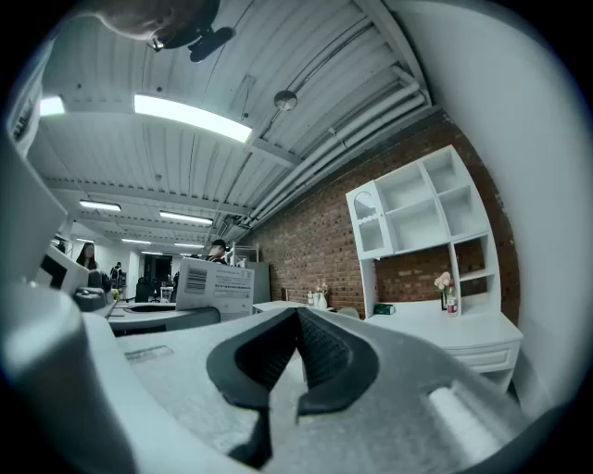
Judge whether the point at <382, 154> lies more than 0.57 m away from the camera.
Yes.

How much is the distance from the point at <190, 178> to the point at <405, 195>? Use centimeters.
About 323 cm.

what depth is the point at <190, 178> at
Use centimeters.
About 210 cm.

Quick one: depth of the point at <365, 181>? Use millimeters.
About 1498 mm.

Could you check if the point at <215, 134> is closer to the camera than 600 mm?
No.

